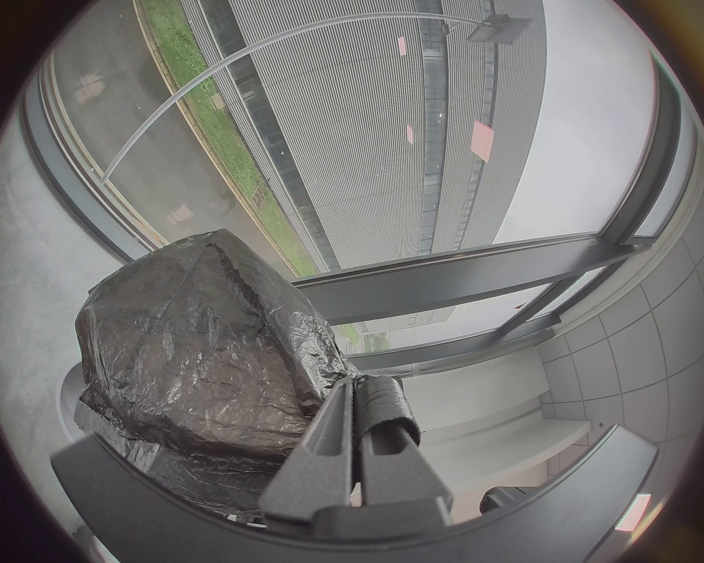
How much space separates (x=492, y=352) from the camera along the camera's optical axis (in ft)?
6.69

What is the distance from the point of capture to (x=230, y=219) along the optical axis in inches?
16.72

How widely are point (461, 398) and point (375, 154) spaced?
267.5 cm

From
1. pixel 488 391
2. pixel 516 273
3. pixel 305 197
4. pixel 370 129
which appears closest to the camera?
pixel 370 129

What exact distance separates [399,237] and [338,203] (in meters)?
0.22

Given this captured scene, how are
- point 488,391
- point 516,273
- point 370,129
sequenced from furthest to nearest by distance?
point 488,391
point 516,273
point 370,129

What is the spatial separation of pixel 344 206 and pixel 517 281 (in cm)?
67.4

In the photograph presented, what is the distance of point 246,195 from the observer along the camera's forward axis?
38.2 cm

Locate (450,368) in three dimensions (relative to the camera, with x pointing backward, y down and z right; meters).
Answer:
(-2.089, 1.077, 1.230)

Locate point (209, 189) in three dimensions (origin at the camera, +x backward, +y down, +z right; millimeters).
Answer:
(-343, -212, -325)

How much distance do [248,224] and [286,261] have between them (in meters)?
0.18

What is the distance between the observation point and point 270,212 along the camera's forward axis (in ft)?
1.44

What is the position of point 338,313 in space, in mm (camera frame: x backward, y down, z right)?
(-601, 101, -40)

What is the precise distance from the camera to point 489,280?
1.921ft

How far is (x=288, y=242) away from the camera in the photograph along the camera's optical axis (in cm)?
52.0

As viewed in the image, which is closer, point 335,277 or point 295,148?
point 295,148

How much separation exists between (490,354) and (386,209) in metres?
2.58

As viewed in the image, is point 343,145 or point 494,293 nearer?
point 343,145

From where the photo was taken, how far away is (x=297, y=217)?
451 millimetres

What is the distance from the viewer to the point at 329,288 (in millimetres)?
649

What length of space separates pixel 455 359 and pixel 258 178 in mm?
2614

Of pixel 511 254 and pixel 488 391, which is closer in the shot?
pixel 511 254

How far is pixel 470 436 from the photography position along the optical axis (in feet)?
5.76
